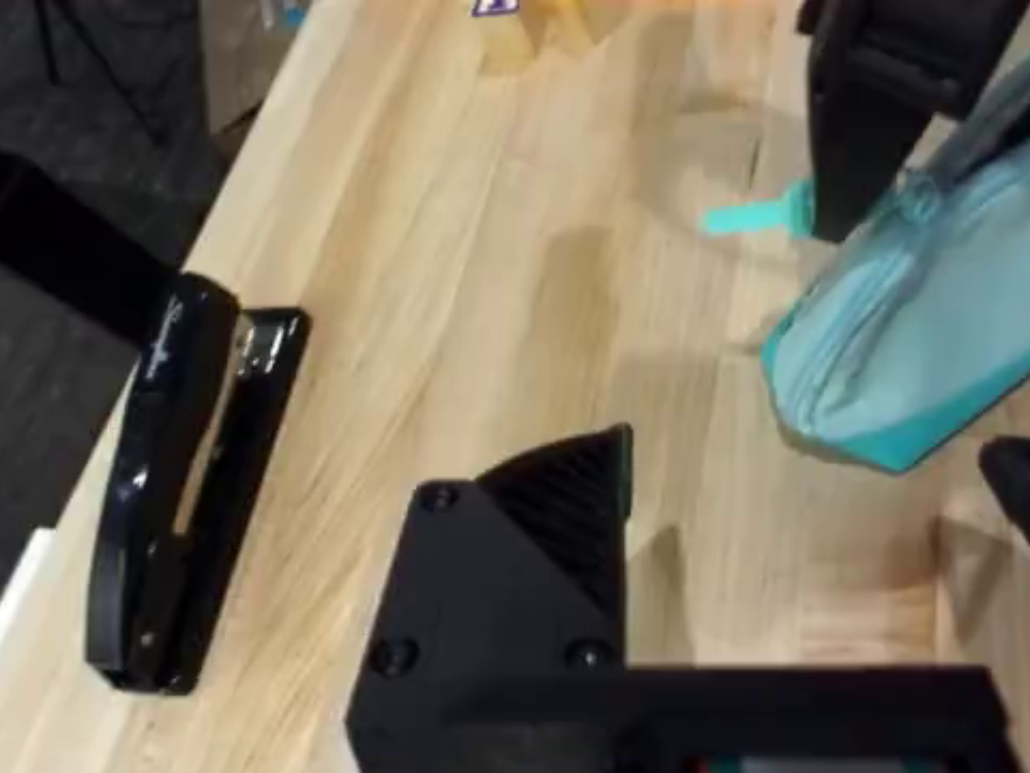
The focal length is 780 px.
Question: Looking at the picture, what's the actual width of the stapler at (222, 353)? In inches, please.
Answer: That'd be about 2 in.

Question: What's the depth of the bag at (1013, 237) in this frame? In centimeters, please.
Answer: It's about 24 cm away.

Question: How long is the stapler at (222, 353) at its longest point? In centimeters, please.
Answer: Estimated 17 cm.

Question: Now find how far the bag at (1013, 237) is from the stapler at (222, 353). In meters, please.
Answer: Around 0.33 m, point to point.

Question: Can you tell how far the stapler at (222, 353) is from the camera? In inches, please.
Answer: Close to 14 in.

